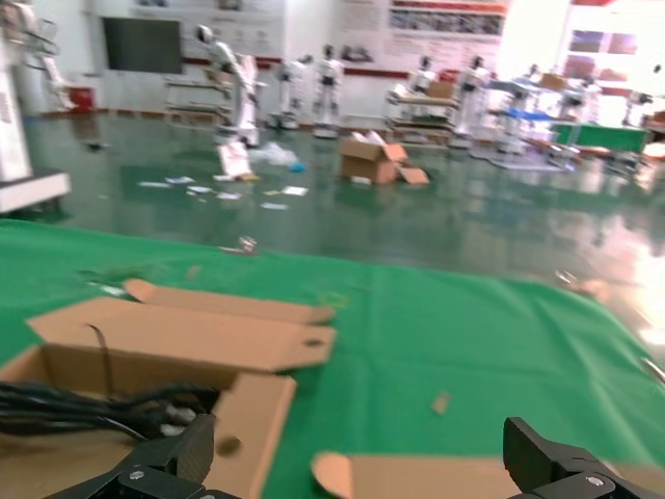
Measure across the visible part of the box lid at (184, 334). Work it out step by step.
Actual size: about 32.1 cm
Edges: (43, 315), (329, 354)
Size in the image = sqrt((329 - 43)^2 + (354 - 315)^2) = 289 px
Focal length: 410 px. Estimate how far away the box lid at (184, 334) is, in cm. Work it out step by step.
Distance from the camera = focal length * actual size / size in the image = 410 * 32.1 / 289 = 45.5 cm
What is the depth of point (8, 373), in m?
0.358
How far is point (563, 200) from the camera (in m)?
3.922
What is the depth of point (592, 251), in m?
2.869
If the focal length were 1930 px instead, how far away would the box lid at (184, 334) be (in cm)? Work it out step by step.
Distance from the camera = focal length * actual size / size in the image = 1930 * 32.1 / 289 = 214.4 cm
